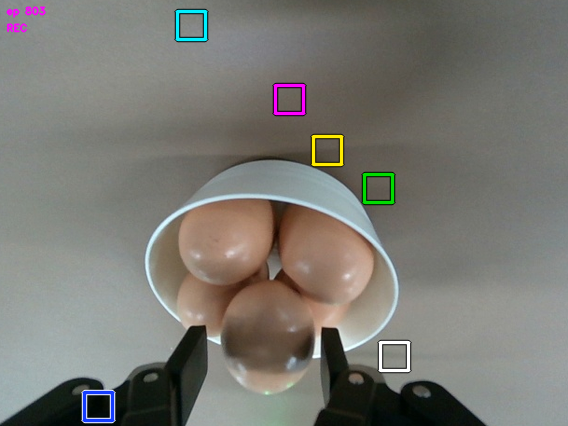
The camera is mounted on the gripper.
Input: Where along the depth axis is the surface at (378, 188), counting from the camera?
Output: ~17.8 centimeters
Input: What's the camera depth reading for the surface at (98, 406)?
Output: ~10.7 centimeters
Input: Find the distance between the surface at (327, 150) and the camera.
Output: ~16.8 centimeters
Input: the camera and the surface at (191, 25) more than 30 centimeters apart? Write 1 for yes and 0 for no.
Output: 0
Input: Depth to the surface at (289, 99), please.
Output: ~15.4 centimeters
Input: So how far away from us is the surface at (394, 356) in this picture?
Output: ~27.6 centimeters
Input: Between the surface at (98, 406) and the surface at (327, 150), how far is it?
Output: ~13.0 centimeters
